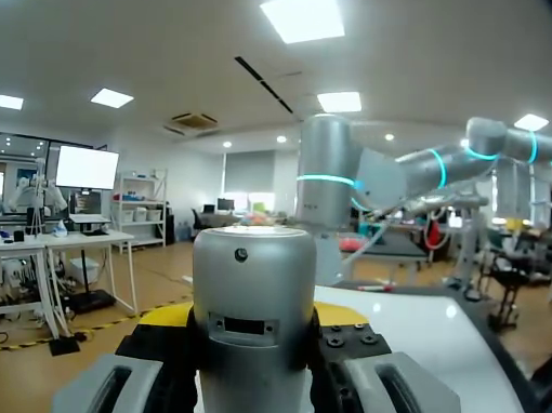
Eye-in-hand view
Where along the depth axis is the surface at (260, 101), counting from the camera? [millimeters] 3248 mm
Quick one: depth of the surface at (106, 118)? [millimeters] 3251 mm
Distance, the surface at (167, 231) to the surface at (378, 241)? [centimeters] 443.0 cm
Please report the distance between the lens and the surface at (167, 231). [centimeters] 476.4 cm
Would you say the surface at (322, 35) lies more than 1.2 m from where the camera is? yes
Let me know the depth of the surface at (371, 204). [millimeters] 377 mm
